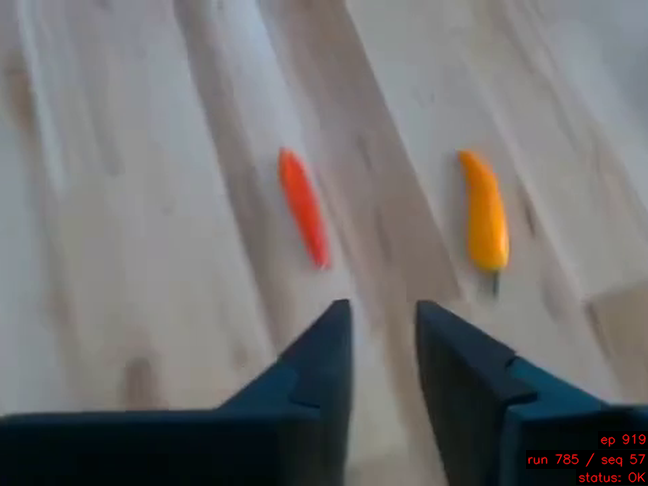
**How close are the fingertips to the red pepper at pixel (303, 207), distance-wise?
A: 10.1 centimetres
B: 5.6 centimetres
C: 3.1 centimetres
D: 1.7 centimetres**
A

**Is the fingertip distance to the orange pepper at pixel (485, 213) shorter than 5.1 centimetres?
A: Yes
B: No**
B

